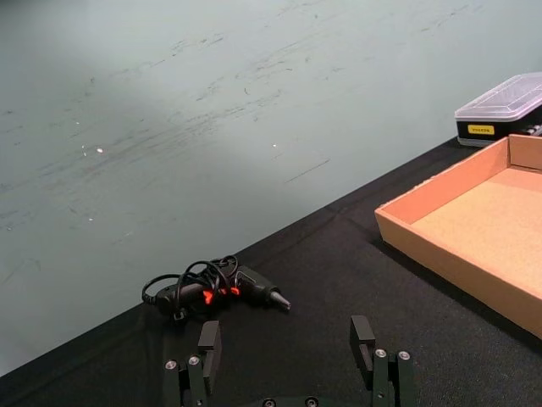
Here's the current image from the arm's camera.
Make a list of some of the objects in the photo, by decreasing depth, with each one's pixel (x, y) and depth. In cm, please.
black plastic storage box: [515, 105]; 43.6 cm
brown cardboard box: [477, 224]; 33.7 cm

